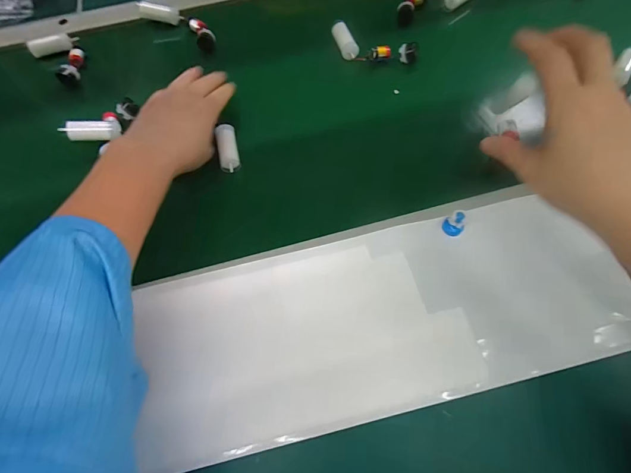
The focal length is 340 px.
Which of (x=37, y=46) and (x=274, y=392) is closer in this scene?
(x=274, y=392)

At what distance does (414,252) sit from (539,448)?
177mm

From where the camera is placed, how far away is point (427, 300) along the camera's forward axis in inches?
11.53

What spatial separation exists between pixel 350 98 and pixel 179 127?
240 millimetres

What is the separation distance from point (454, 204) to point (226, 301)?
0.233 m

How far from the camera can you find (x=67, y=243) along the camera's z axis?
0.205 meters

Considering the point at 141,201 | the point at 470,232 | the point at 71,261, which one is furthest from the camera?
the point at 470,232

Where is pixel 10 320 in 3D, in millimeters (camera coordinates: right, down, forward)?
(-156, 43, 174)

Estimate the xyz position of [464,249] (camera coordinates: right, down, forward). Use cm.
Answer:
(13.8, 1.2, 31.3)

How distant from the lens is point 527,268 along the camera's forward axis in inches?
11.73

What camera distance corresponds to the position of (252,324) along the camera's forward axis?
286 millimetres

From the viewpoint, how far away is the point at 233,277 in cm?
29.9

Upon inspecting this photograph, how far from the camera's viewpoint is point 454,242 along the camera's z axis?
31.6 centimetres

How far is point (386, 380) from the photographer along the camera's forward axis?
0.269 meters

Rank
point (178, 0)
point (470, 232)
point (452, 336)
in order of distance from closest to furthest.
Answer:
1. point (452, 336)
2. point (470, 232)
3. point (178, 0)

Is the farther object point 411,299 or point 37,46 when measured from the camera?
point 37,46

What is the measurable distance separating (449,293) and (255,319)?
0.170 m

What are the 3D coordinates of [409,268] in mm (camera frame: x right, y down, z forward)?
(84, 29, 304)

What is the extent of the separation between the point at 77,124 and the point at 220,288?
0.832 feet

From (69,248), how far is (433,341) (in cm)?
26.8

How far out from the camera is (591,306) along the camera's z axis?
0.277 metres

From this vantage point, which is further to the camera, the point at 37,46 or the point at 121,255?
the point at 37,46

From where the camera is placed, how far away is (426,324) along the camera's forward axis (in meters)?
0.283
